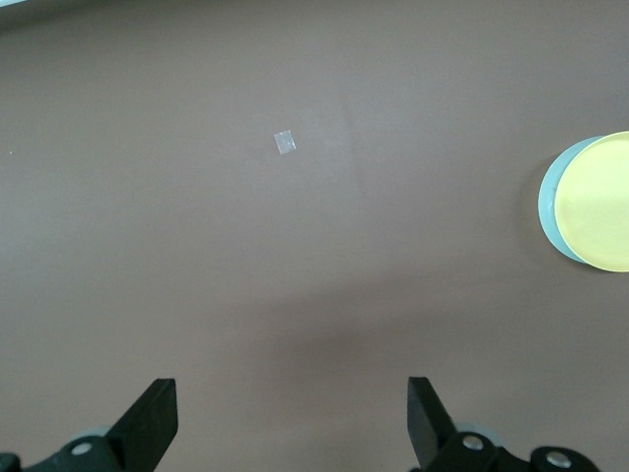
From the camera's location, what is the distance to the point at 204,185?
581 millimetres

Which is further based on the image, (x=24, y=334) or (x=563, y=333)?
(x=24, y=334)

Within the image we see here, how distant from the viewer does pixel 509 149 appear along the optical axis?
1.801 ft

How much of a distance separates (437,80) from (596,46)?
216 mm

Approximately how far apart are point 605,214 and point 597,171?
60 mm

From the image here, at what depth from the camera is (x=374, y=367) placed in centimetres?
59.1

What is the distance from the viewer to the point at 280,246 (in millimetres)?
582

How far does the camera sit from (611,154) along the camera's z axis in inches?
20.86

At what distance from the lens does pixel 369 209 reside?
569mm

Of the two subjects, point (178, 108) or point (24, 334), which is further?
point (24, 334)

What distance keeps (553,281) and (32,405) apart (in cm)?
83.6

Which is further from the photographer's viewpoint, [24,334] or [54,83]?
[24,334]

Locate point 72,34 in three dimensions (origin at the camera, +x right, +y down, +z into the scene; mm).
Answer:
(-354, -294, 573)

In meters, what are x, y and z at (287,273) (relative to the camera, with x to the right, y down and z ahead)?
(-0.041, 0.057, 0.586)

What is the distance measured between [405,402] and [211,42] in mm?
605

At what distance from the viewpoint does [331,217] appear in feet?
1.882

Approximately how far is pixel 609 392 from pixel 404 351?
1.008 ft

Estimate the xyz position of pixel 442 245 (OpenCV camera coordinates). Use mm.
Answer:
(185, 14, 568)

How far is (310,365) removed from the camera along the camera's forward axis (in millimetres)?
597

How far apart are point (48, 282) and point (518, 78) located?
0.761m

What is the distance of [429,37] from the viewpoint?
1.775 ft
